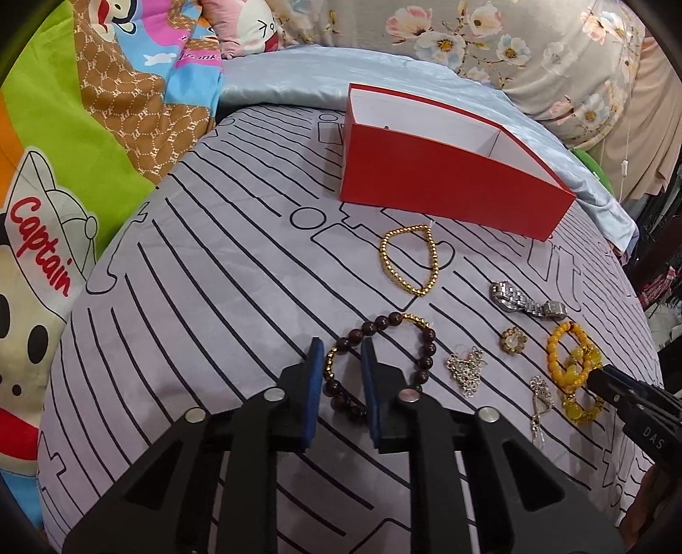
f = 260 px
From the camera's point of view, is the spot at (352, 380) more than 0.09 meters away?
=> Yes.
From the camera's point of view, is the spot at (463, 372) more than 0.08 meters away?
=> Yes.
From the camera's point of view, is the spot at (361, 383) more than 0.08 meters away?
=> Yes.
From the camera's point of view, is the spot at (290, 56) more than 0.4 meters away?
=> Yes.
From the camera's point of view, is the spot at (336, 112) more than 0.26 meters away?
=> Yes.
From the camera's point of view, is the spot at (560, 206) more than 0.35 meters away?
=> No.
